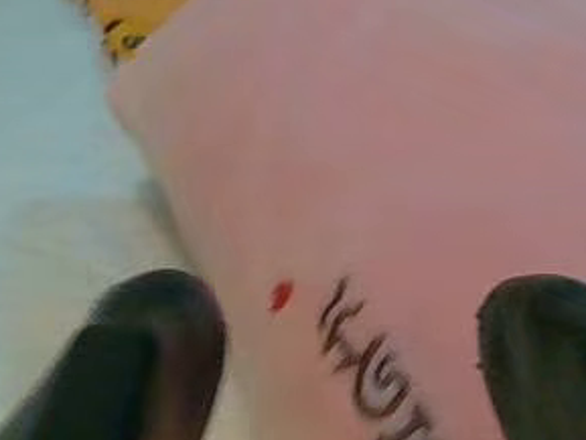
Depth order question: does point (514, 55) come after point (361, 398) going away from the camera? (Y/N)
Y

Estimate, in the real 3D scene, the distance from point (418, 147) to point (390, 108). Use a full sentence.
In the real scene, point (418, 147) and point (390, 108) are separated by 2.1 centimeters, point to point.

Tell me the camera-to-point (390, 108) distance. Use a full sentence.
The estimated depth of point (390, 108) from the camera is 23.5 centimeters.

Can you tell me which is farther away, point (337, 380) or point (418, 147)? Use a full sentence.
Comparing point (418, 147) and point (337, 380), the more distant object is point (418, 147).

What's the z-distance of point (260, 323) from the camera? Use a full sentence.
Point (260, 323) is at a depth of 22.3 centimeters.

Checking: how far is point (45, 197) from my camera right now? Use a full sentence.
The camera sees point (45, 197) at a depth of 45.7 centimeters.

